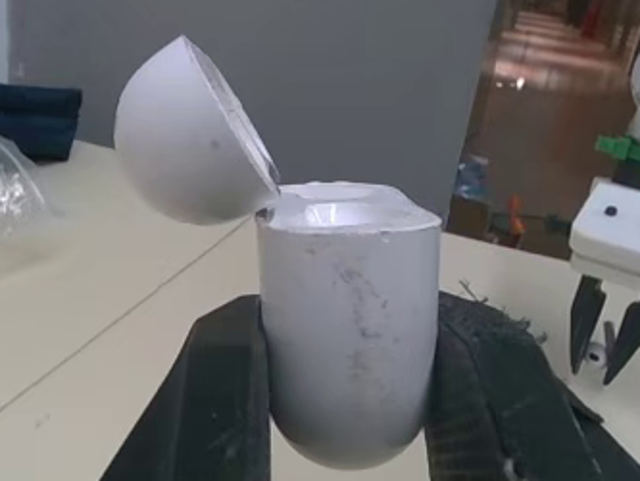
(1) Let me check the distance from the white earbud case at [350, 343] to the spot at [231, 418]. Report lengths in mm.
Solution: 17 mm or so.
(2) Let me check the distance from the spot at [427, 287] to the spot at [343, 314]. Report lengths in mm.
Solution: 10 mm or so.
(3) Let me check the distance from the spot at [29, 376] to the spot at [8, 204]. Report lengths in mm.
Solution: 158 mm or so.
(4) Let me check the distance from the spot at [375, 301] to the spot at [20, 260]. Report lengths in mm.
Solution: 440 mm or so.
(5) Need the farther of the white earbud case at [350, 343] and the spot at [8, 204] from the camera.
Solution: The spot at [8, 204], by depth.
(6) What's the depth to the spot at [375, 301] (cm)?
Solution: It's about 7.9 cm away.
